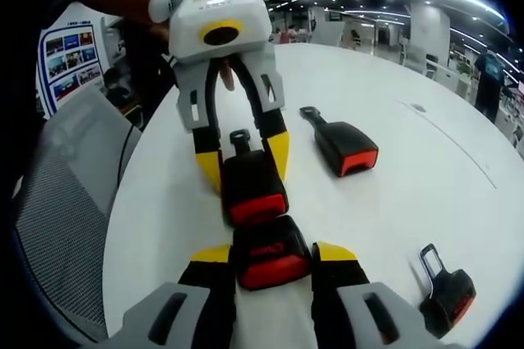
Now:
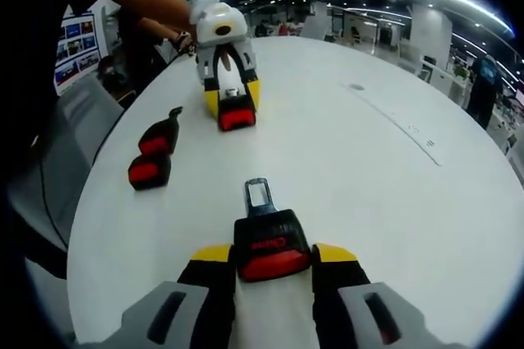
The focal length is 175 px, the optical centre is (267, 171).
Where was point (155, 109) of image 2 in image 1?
hidden
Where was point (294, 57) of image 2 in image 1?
[331, 65]
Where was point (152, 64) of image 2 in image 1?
[160, 75]
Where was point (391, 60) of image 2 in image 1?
[392, 61]
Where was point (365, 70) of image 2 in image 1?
[402, 80]
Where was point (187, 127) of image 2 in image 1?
hidden
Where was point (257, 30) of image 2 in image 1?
hidden
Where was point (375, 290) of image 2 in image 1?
on the gripper
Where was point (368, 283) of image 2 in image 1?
on the gripper
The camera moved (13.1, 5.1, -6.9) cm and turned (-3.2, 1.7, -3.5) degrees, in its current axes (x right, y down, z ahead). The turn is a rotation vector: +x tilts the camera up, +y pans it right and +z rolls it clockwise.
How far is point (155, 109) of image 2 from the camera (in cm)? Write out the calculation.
In image 1: hidden, so can't triangulate
Depth by eye ≈ 35.2 cm
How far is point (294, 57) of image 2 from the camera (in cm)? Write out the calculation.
In image 1: (331, 65)
Lens distortion: too large to triangulate
Depth by eye ≈ 56.5 cm
